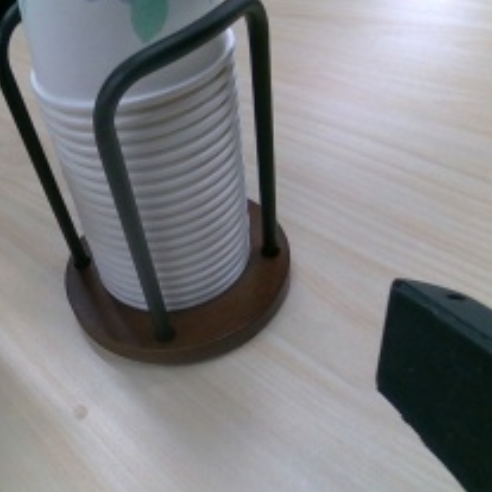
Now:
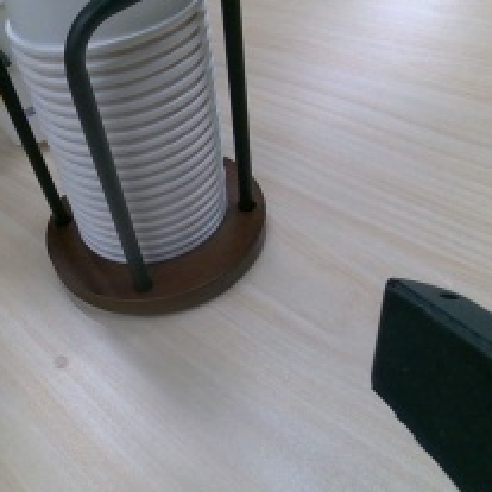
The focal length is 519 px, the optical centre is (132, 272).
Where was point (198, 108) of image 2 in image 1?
[225, 159]
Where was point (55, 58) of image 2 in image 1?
[83, 113]
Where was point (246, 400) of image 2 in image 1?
[272, 460]
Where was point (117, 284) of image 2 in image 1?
[138, 331]
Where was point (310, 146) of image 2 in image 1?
[333, 187]
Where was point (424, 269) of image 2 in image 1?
hidden
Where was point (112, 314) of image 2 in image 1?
[133, 362]
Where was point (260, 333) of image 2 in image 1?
[286, 387]
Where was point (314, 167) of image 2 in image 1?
[339, 210]
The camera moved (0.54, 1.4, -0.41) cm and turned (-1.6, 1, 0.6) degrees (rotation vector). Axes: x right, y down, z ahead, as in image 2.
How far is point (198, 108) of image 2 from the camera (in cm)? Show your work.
In image 1: (225, 159)
Lens distortion: small
Without the rotation = (225, 159) rotated by (1.6, -1, -0.6) degrees = (215, 143)
Parallax in y = 143 - 108 = 35 px
Pixels from centre = 143 - 272 = -129 px
Depth = (focal length · move down - pixels from centre · move ahead) / parallax = (519 · 1.4 - (-129) · (-0.41)) / 35 = (726.6 - 52.89) / 35 = 673.71 / 35 = 19.2 cm
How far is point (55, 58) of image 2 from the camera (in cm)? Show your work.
In image 1: (83, 113)
Lens distortion: small
Without the rotation = (83, 113) rotated by (1.6, -1, -0.6) degrees = (72, 97)
Parallax in y = 97 - 58 = 39 px
Pixels from centre = 97 - 272 = -175 px
Depth = (focal length · move down - pixels from centre · move ahead) / parallax = (519 · 1.4 - (-175) · (-0.41)) / 39 = (726.6 - 71.75) / 39 = 654.85 / 39 = 16.8 cm
